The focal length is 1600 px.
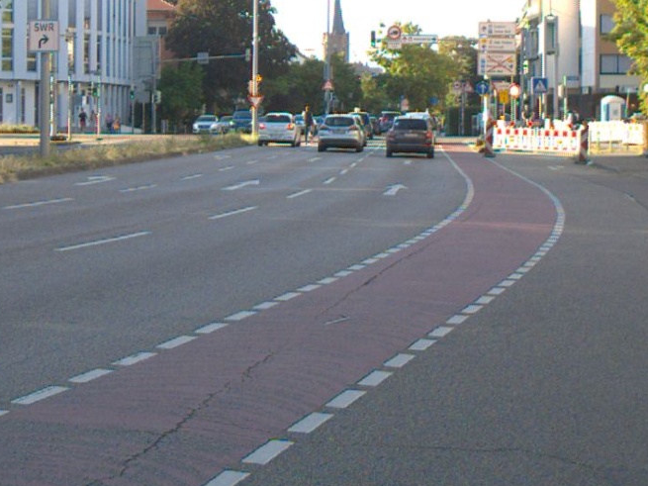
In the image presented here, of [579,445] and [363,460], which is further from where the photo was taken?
[579,445]

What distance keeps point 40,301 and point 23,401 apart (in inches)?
162

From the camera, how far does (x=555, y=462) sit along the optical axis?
7519 millimetres

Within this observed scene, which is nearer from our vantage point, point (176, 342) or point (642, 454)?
point (642, 454)

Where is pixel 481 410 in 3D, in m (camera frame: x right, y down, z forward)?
(0.81, 0.82, 8.56)

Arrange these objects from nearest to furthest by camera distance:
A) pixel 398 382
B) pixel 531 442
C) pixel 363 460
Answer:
1. pixel 363 460
2. pixel 531 442
3. pixel 398 382

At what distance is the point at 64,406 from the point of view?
823 centimetres

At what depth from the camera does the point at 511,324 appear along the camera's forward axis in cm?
1199

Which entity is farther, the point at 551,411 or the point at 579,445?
the point at 551,411

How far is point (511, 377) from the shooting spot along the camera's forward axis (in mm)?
9568

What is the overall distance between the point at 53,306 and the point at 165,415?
4138 millimetres

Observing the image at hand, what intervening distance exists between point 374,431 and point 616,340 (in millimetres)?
3854

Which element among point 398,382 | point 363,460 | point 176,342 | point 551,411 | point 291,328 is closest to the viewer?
point 363,460

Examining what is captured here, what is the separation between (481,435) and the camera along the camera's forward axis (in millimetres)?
7934

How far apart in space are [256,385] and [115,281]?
16.7 feet

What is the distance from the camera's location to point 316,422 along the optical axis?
7.98 meters

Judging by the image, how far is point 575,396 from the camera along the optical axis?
9.04 metres

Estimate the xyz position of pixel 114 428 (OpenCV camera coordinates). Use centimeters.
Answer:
(-100, 84, 764)

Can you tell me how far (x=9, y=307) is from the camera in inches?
467

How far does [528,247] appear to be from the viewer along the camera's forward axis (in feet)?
61.9

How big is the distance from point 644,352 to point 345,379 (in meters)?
2.53

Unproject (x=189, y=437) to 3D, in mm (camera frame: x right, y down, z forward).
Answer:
(-631, 861, 7503)

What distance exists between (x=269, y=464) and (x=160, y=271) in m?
7.93
